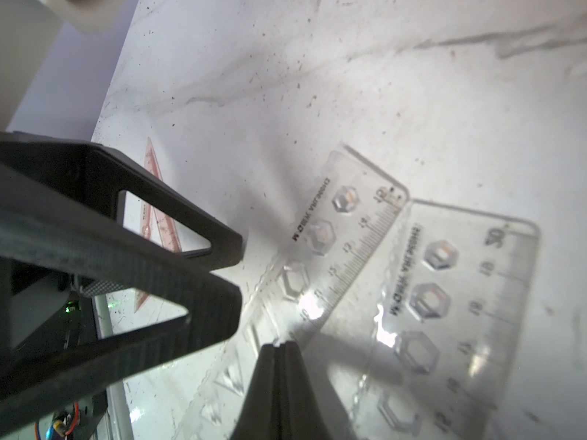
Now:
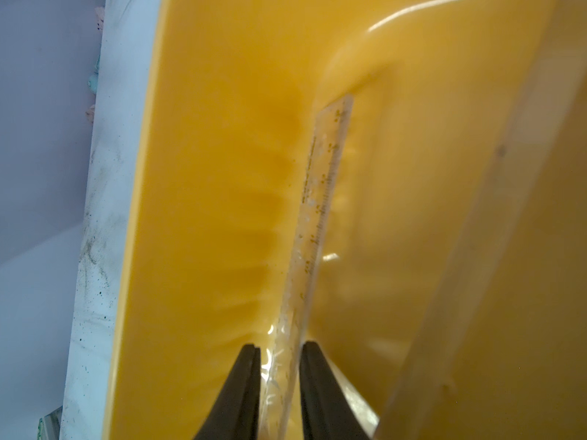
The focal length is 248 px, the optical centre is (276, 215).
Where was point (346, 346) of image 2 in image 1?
out of view
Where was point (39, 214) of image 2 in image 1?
out of view
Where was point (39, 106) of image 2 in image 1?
out of view
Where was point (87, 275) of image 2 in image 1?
out of view
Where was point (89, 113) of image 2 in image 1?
out of view
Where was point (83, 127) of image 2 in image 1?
out of view
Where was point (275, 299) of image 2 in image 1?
out of view
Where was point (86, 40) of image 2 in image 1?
out of view
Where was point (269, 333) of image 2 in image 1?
out of view
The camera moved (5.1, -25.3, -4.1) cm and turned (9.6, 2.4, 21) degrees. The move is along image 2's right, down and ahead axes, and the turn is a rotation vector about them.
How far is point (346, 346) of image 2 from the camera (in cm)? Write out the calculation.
In image 1: out of view, so can't triangulate
Estimated depth ≈ 9.8 cm
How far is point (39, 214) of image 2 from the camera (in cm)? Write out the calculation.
In image 1: out of view, so can't triangulate
Estimated depth ≈ 38.1 cm
